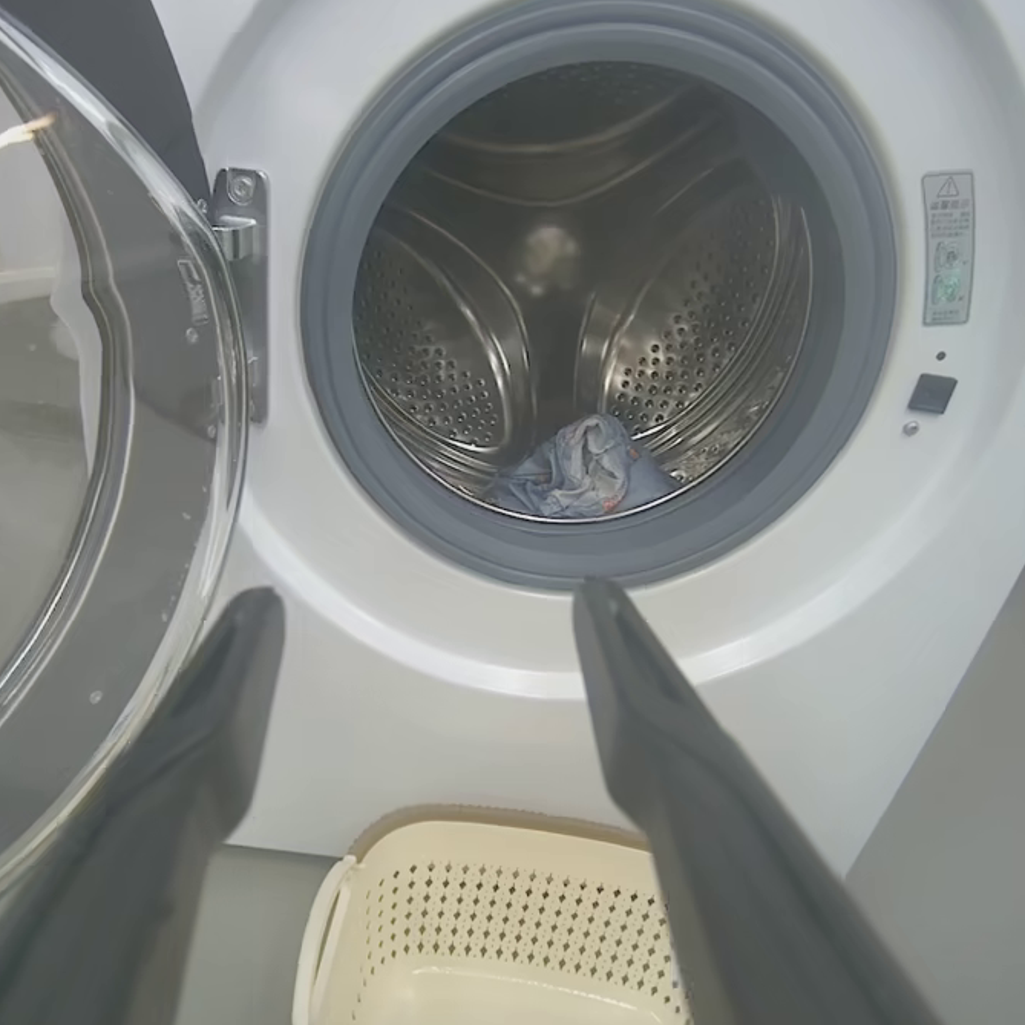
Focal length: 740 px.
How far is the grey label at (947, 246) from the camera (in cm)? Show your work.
Physical span ~ 7.9 cm
Opposite edges: (947, 172), (947, 325)
Apparent span = 325 - 172 = 153 px
Distance = focal length * physical span / apparent span = 740 * 7.9 / 153 = 38.2 cm
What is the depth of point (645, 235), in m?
0.633
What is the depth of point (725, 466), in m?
0.462
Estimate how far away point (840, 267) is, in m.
0.385
